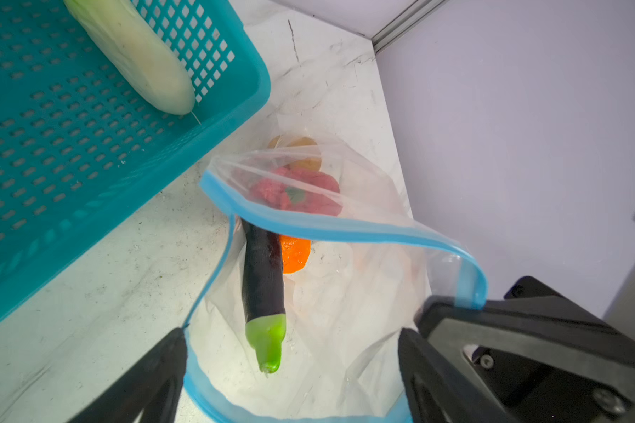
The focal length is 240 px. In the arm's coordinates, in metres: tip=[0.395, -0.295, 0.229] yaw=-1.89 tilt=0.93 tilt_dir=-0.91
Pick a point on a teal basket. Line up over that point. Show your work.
Teal basket: pixel (72, 204)
Going straight down, the gripper lands at: (176, 302)
Error right in the picture ≈ -0.097 m
Error up in the picture ≈ 0.084 m
Picture right, in the arm's axes = (cos(yaw), sin(yaw)) = (cos(-1.89), sin(-1.89)) = (-0.314, -0.949)
Picture up, in the arm's axes = (-sin(yaw), cos(yaw)) = (0.949, -0.314)
Move = error right × picture right + error up × picture up = -0.097 × (-0.314, -0.949) + 0.084 × (0.949, -0.314) = (0.110, 0.066) m
Goal = tip + move = (0.395, -0.295) + (0.110, 0.066) = (0.505, -0.229) m
Length of the move = √(0.110² + 0.066²) = 0.128 m
Lined up before moving (within 0.02 m)? 0.128 ≥ 0.02, so no
